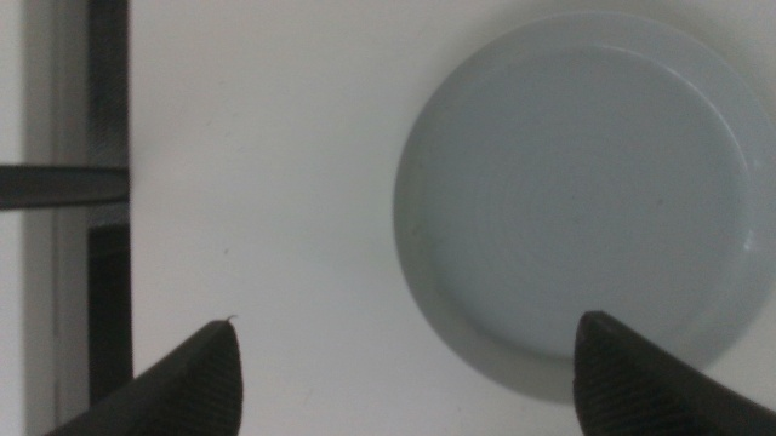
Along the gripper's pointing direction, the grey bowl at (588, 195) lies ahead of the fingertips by 152 mm.
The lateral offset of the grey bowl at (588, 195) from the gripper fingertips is 93 mm to the right.
